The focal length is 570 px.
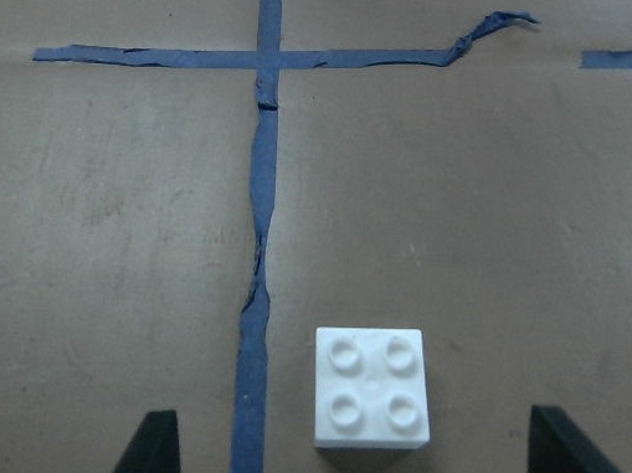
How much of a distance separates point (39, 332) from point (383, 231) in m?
0.124

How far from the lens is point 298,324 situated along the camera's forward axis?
196mm

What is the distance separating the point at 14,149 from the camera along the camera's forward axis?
22.7 cm

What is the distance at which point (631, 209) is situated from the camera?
21.4cm

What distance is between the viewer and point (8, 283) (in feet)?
0.663

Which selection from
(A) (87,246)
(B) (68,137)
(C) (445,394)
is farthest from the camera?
(B) (68,137)

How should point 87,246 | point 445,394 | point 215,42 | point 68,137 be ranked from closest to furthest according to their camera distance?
point 445,394
point 87,246
point 68,137
point 215,42

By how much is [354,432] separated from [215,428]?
47 mm

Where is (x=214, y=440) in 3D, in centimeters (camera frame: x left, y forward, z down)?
(3.1, 18.0, 6.3)

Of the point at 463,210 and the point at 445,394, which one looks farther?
the point at 463,210

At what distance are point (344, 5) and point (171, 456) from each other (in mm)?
205

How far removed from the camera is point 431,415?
0.183 metres

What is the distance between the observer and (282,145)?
22.7 centimetres

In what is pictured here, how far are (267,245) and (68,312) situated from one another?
7.2 cm

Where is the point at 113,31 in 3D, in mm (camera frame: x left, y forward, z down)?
(91, 254, -92)

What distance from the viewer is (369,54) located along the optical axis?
248 millimetres

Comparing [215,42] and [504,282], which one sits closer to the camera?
[504,282]

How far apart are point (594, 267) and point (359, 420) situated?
4.10 inches

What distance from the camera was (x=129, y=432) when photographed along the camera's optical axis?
0.181m

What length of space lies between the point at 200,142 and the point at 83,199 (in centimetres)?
4.9

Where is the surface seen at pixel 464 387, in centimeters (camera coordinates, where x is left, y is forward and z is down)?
(-4.8, 18.6, 4.8)

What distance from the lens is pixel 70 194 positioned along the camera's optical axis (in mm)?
218

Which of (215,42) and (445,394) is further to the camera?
(215,42)
